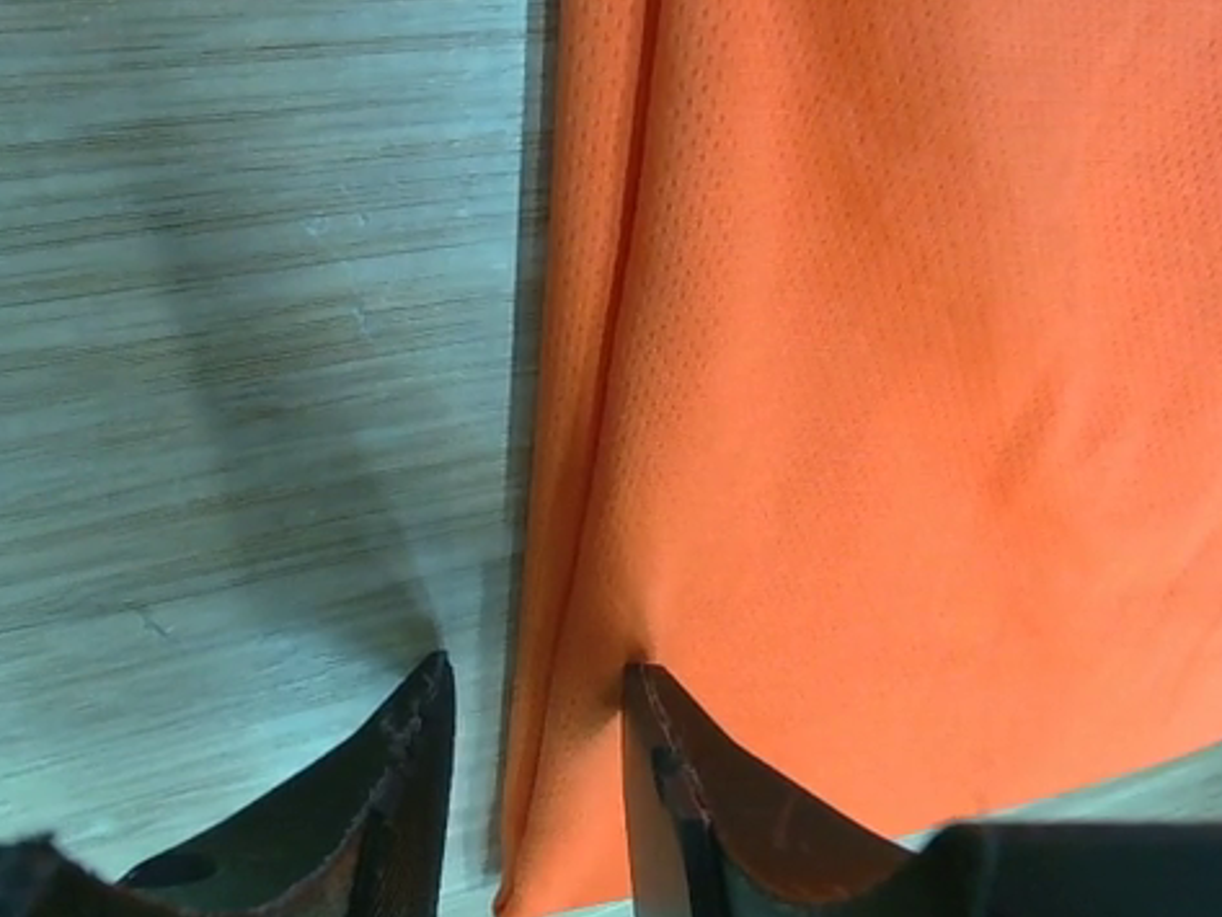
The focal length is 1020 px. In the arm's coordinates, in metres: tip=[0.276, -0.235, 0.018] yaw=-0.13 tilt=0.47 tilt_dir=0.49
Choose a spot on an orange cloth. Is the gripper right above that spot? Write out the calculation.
Orange cloth: pixel (962, 445)
Spot straight below the gripper: (531, 660)
Gap right in the image ≈ 0.074 m
Gap up in the image ≈ 0.023 m
Image right, in the arm's axes = (cos(yaw), sin(yaw)) = (cos(-0.13), sin(-0.13)) = (0.992, -0.130)
Image up, in the arm's axes = (-sin(yaw), cos(yaw)) = (0.130, 0.992)
Move = gap right × image right + gap up × image up = 0.074 × (0.992, -0.130) + 0.023 × (0.130, 0.992) = (0.076, 0.013) m
Target = tip + move = (0.276, -0.235) + (0.076, 0.013) = (0.352, -0.222) m
Distance to move = √(0.076² + 0.013²) = 0.077 m
Lined up (within 0.02 m)? 0.077 ≥ 0.02, so no
